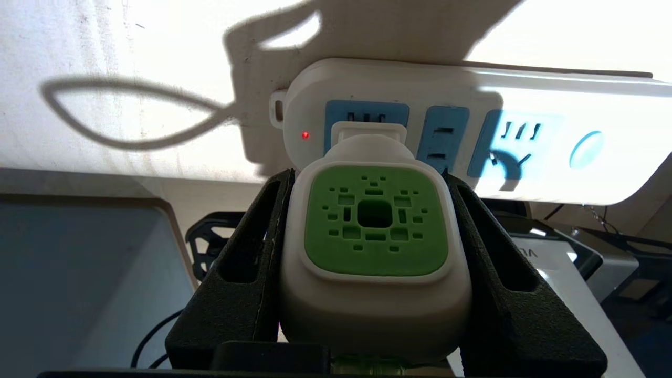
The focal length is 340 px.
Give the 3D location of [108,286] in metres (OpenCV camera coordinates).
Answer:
(-0.641, 0.257, 0.949)

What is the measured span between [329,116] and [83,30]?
120mm

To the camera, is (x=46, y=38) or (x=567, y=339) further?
(x=46, y=38)

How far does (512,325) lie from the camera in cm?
6.6

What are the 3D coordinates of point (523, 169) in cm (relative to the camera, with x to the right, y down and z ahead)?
(9.4, -1.2, 17.2)

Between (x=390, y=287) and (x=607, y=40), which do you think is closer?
(x=390, y=287)

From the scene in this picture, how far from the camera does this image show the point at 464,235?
88 mm

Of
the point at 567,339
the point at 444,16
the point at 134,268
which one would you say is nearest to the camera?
the point at 567,339

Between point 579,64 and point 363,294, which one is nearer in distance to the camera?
point 363,294

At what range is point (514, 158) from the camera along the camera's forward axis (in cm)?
16.8

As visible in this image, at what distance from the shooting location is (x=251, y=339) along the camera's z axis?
0.208 ft

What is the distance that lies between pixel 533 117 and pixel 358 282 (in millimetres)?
129

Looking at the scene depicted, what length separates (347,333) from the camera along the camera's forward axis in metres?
0.07

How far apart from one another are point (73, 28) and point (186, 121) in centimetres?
6.0

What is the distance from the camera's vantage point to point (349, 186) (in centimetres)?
9.1

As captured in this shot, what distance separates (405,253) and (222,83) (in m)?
0.13

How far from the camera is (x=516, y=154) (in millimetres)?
167

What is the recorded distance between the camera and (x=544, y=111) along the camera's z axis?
154 millimetres

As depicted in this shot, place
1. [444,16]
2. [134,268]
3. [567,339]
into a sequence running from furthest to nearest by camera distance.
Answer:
[134,268]
[444,16]
[567,339]

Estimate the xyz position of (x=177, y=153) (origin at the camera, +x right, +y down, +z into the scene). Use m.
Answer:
(-0.092, -0.023, 0.196)

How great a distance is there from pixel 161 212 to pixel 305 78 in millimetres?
1213

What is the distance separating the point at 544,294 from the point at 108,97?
0.20 meters

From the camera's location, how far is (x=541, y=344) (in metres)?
0.06
